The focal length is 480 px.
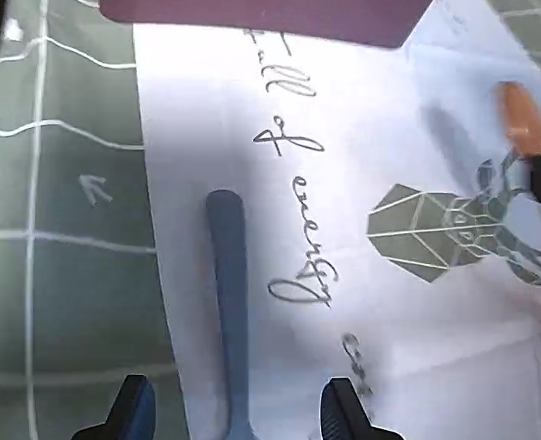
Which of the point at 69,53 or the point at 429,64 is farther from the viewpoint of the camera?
the point at 429,64

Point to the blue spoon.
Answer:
[245,434]

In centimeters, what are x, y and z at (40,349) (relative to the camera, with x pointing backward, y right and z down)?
(-13.3, -7.2, 4.0)

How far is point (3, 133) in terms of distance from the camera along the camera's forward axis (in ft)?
0.520

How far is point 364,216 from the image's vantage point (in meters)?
0.208

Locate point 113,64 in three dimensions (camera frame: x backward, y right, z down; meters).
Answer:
(-0.206, -0.072, -0.074)

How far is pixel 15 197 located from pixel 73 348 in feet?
0.183

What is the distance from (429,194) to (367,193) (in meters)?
0.036

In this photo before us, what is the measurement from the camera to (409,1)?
23.8 cm

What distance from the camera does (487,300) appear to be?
0.678 ft

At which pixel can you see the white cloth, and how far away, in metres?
(427, 342), 0.185 metres

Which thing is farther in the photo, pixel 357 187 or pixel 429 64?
pixel 429 64

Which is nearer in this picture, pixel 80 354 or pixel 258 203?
pixel 80 354

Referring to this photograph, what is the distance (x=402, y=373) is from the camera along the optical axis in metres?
0.174

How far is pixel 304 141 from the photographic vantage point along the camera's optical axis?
0.218 meters

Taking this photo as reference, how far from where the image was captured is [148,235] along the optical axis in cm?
17.4

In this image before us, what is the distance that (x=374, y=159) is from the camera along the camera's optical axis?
22.5 centimetres

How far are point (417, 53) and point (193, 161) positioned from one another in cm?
17.0

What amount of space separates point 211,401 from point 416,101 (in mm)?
196
